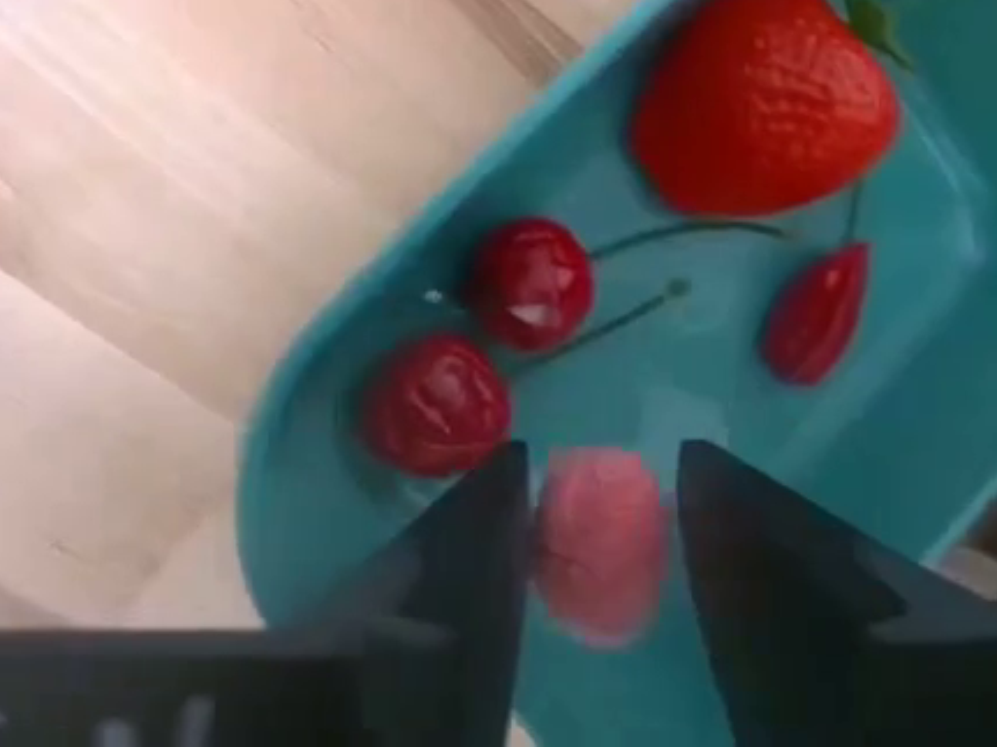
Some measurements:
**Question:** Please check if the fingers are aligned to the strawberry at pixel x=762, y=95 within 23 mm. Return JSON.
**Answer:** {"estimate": false}

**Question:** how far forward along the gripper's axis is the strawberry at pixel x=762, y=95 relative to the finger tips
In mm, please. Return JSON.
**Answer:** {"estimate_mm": 31}

